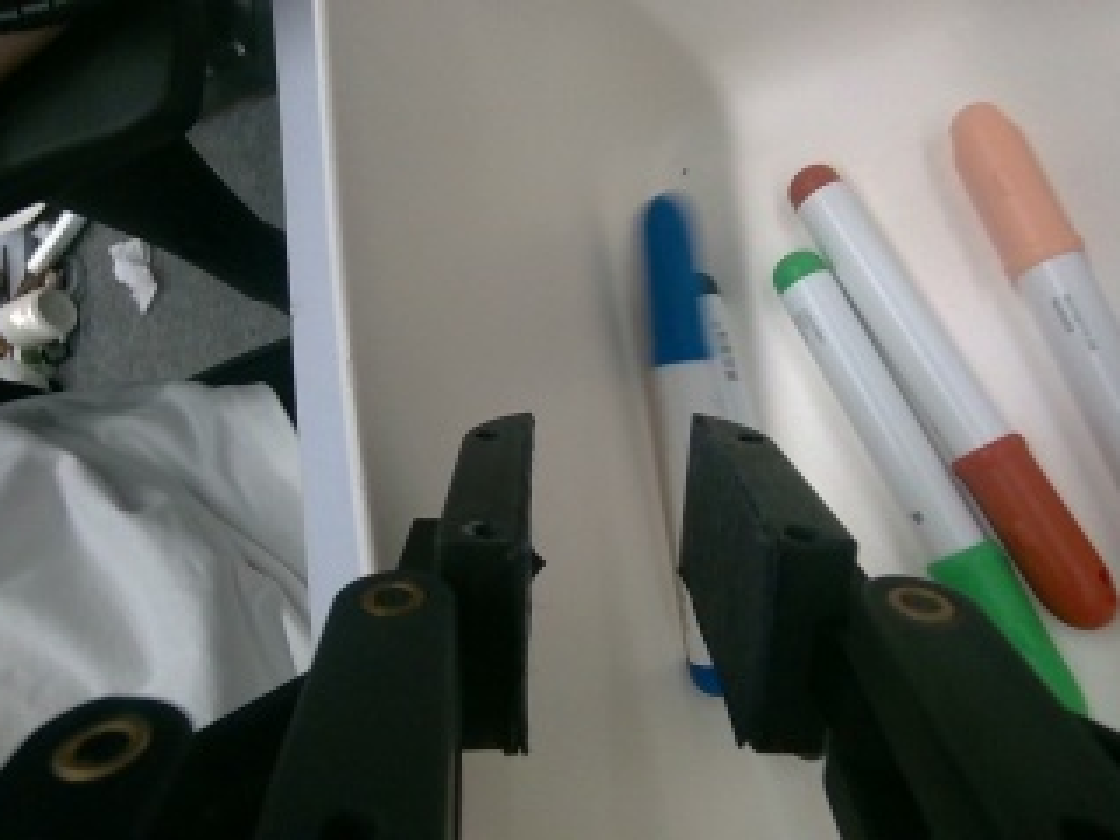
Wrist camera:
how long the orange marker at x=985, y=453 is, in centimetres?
It comes to about 13.4 centimetres.
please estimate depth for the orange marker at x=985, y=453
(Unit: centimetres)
It's about 18.1 centimetres away.
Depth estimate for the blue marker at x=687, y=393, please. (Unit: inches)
That's 8.3 inches.
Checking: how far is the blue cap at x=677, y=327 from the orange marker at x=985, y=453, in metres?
Approximately 0.082 metres.
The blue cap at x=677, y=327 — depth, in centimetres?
21.3 centimetres from the camera.
